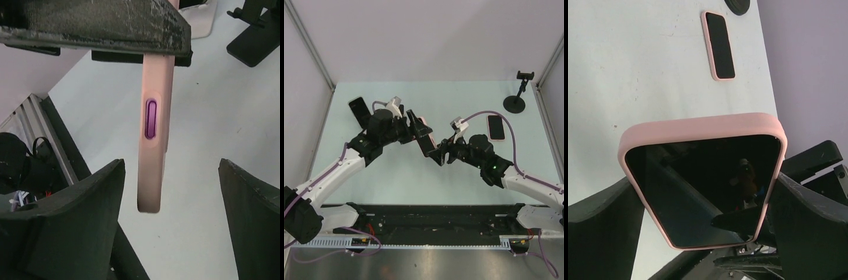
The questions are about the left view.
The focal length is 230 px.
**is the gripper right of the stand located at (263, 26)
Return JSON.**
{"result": false}

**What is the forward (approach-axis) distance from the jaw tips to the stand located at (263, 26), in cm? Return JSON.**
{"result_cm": 26.4}

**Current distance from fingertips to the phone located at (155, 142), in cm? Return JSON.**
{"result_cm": 4.2}

